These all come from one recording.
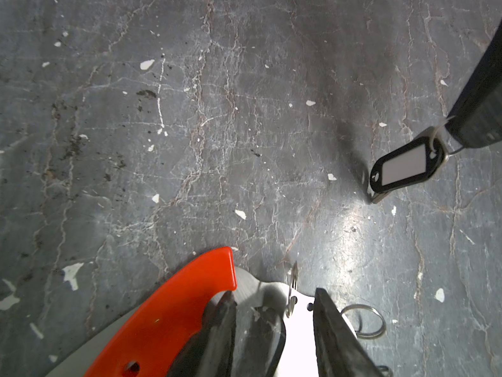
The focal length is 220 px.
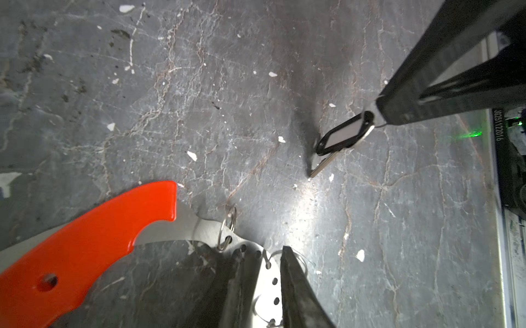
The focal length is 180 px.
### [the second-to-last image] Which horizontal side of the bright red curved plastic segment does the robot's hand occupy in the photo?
right

